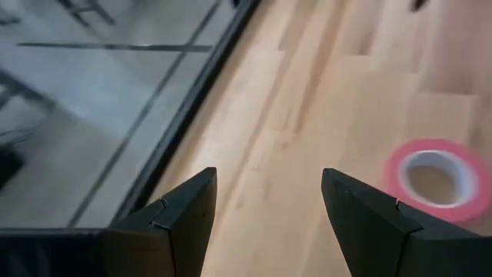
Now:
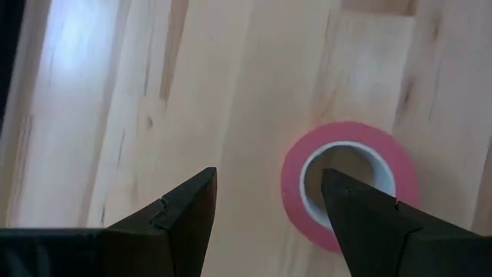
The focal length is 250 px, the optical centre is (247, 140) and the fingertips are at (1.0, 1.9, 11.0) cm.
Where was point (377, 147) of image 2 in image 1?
[455, 153]
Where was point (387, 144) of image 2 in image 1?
[463, 151]
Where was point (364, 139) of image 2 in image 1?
[445, 148]
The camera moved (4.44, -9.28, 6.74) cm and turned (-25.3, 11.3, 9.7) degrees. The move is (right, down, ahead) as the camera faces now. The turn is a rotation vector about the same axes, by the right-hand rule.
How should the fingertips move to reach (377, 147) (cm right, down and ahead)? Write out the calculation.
Match in image 1: (455, 153)
Lens distortion: small
Corrected for the turn = (455, 153) rotated by (25.3, -11.3, -9.7) degrees = (388, 12)
Shift in y = 12 − 147 = -135 px
Pixels from centre = 12 − 140 = -128 px
Depth = (focal length × move down − pixels from centre × move ahead) / shift = (250 × (-9.28) − (-128) × 6.74) / (-135) = (-2320 − (-862.72)) / (-135) = -1457.28 / (-135) = 10.8 cm
Right of the camera = (x − centre x) × depth / focal length = (377 − 247) × 10.8 / 250 = 5.6 cm
Down from the camera = (y − centre y) × depth / focal length = (147 − 140) × 10.8 / 250 = 0.3 cm
From the fingertips = (right, down, depth) − fingertips = (5.6, 0.3, 10.8) − (1.0, 1.9, 11.0) = (4.6, -1.6, -0.2) cm
Between the fingers? maybe
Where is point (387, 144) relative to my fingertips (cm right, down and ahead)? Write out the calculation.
Match in image 1: (463, 151)
Lens distortion: small
Corrected for the turn = (463, 151) rotated by (25.3, -11.3, -9.7) degrees = (395, 9)
Shift in y = 9 − 144 = -135 px
Pixels from centre = 9 − 140 = -131 px
Depth = (focal length × move down − pixels from centre × move ahead) / shift = (250 × (-9.28) − (-131) × 6.74) / (-135) = (-2320 − (-882.94)) / (-135) = -1437.06 / (-135) = 10.6 cm
Right of the camera = (x − centre x) × depth / focal length = (387 − 247) × 10.6 / 250 = 5.9 cm
Down from the camera = (y − centre y) × depth / focal length = (144 − 140) × 10.6 / 250 = 0.2 cm
From the fingertips = (right, down, depth) − fingertips = (5.9, 0.2, 10.6) − (1.0, 1.9, 11.0) = (4.9, -1.7, -0.4) cm
Between the fingers? no
